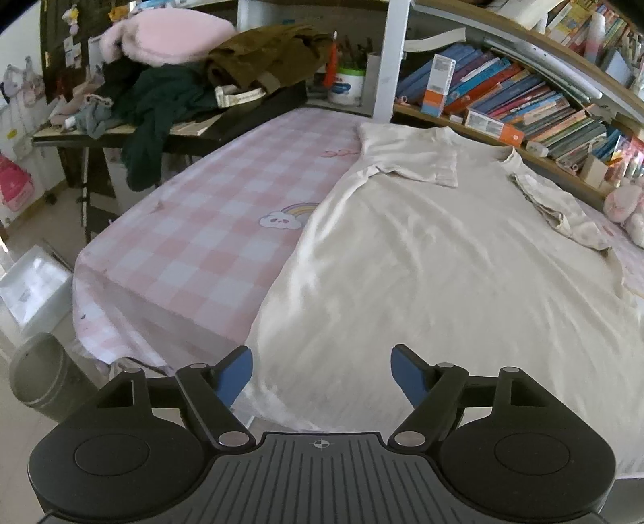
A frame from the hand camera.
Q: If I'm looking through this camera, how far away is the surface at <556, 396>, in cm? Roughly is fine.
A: It's about 17 centimeters away.
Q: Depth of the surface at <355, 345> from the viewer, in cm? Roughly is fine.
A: Around 20 centimeters.
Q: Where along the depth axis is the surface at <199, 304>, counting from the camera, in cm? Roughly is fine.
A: Roughly 21 centimeters from the viewpoint.
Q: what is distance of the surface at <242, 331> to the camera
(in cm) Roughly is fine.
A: The camera is 20 centimeters from the surface at <242, 331>.
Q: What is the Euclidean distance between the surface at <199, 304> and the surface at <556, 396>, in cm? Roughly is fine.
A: Straight line: 29 centimeters.
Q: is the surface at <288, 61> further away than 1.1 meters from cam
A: No.
